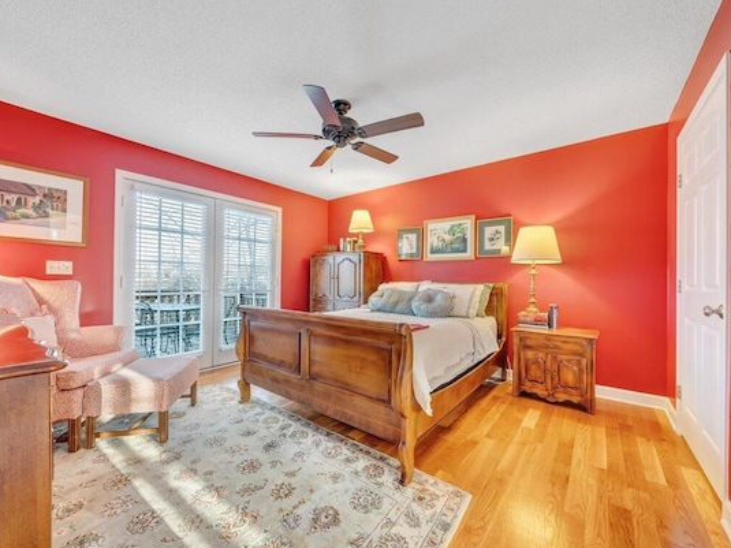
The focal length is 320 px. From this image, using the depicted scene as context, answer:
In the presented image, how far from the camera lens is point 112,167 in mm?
3200

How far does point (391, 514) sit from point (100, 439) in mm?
2060

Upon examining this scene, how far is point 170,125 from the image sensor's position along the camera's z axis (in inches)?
117

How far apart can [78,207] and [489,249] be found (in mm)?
4230

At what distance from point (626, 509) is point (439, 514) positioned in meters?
0.95

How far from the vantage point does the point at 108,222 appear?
317 cm

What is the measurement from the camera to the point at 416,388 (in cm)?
190

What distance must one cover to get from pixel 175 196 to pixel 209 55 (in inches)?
81.2

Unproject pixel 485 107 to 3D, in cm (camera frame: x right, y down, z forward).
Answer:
(97, -134, 266)

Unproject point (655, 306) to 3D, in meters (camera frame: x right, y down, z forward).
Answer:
(2.57, 0.30, 2.93)

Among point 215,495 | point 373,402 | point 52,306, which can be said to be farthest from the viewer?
point 52,306

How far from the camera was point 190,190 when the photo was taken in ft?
12.4

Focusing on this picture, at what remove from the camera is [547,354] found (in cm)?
297

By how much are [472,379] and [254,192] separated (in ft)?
11.8

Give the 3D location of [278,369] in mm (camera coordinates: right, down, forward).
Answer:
(-731, 800, 2663)

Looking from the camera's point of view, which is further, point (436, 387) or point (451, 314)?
point (451, 314)

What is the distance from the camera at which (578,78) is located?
2306 mm

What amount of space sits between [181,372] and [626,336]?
3871 mm

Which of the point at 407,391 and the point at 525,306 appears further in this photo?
the point at 525,306

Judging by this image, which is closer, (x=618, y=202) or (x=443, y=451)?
(x=443, y=451)

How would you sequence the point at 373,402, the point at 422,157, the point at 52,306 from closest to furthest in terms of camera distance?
the point at 373,402
the point at 52,306
the point at 422,157

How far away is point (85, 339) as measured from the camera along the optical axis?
2515 mm

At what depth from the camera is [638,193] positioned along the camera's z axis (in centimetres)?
300
